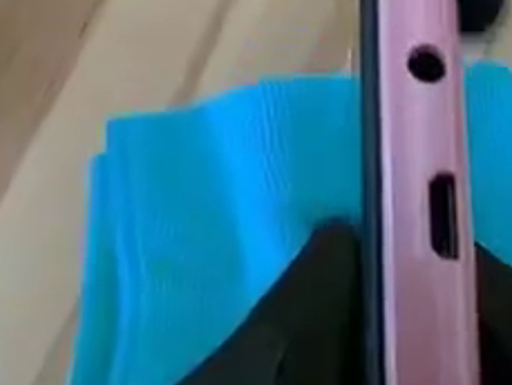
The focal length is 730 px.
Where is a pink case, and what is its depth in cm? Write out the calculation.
Location: (412, 153)
Edge pixels: (365, 224), (470, 218)
Span in pixels = sqrt((470 - 365)^2 + (224 - 218)^2) = 105 px
True span ≈ 1.0 cm
Depth = focal length * true span / span in pixels = 730 * 1.0 / 105 = 7.0 cm
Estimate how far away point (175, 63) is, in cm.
23.8
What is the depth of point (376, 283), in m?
0.069
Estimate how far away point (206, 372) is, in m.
0.063
